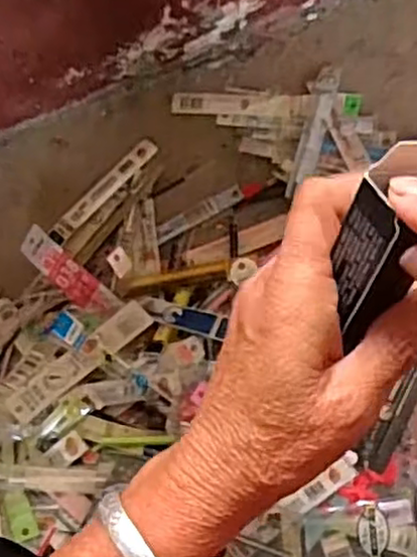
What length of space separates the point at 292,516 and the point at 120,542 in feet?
1.480

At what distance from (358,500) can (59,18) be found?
22.72 inches

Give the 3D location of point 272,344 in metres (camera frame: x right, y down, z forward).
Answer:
(0.022, 0.024, 0.236)

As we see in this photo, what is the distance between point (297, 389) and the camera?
22.9 cm

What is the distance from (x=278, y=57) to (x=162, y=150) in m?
0.176

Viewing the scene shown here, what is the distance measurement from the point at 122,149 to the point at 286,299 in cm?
65.6

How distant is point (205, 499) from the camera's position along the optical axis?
0.239 meters

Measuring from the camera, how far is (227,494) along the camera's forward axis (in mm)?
239

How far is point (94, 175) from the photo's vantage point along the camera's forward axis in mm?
854

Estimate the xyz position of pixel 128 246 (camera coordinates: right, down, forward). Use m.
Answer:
(-0.090, -0.030, 0.801)

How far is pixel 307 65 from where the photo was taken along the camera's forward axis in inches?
34.71

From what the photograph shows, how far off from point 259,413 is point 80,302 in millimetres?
574

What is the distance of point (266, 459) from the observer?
0.236m

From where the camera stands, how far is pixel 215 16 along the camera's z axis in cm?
85.2

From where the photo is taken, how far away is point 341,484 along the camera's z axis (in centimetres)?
65.5

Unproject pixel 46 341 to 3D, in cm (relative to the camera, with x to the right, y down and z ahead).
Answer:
(-17.1, 7.0, 73.4)

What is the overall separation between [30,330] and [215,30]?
0.405m

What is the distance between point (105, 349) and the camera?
2.321ft
